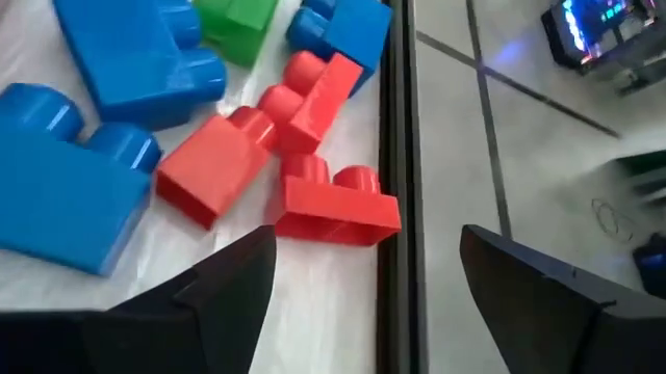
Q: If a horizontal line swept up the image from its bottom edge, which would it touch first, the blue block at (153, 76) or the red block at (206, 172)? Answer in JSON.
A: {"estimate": "the red block"}
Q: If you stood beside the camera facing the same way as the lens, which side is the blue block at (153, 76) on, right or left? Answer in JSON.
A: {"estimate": "left"}
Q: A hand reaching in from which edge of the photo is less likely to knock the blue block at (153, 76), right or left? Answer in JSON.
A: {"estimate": "right"}
